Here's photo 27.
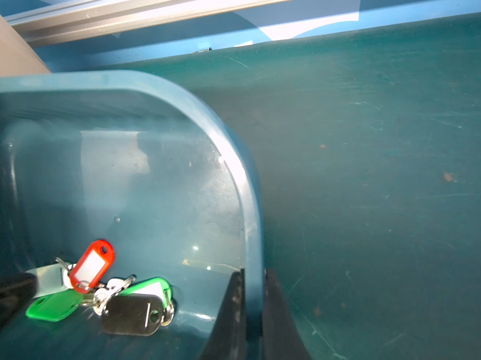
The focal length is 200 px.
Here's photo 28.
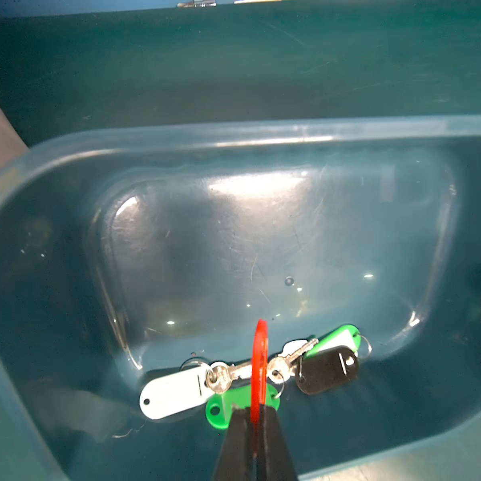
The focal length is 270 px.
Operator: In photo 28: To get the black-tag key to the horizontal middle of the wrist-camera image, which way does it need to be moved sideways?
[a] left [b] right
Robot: a
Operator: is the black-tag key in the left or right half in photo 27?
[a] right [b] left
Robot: b
